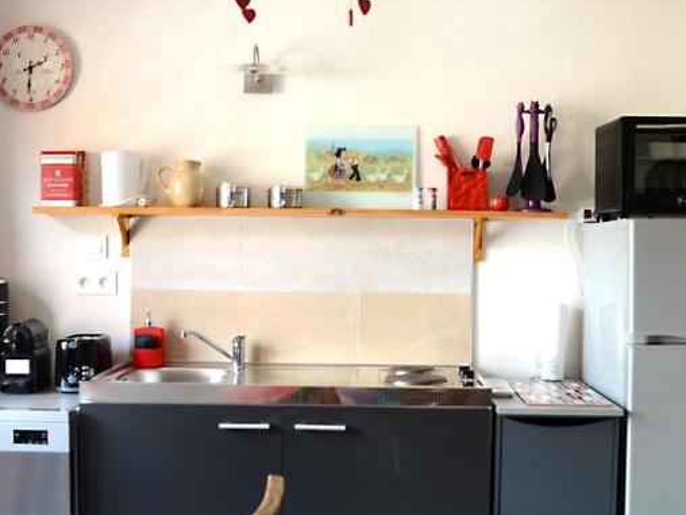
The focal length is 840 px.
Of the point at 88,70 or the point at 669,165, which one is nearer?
the point at 669,165

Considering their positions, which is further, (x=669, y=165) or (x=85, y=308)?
(x=85, y=308)

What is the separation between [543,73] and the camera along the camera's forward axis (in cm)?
326

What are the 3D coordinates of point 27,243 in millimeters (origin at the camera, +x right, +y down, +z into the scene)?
(-1242, -53, 3326)

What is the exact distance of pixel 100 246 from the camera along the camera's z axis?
10.8 feet

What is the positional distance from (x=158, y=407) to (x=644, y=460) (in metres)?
1.57

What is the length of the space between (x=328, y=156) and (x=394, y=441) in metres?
1.16

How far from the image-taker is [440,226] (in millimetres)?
3250

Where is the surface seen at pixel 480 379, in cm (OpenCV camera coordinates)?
(50, 44, 304)

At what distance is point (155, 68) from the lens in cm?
330

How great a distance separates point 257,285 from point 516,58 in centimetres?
134

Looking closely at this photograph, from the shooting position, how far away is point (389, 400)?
2707 mm

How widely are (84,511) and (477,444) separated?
1.30 m

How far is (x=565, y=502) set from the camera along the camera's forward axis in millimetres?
2693

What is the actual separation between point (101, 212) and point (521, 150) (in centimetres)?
161

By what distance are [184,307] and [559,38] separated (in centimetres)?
180

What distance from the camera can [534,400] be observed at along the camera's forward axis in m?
2.76

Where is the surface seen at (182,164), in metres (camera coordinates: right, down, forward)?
(-0.59, -0.35, 3.12)

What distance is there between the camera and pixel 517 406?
2708mm

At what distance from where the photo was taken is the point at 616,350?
2768 millimetres
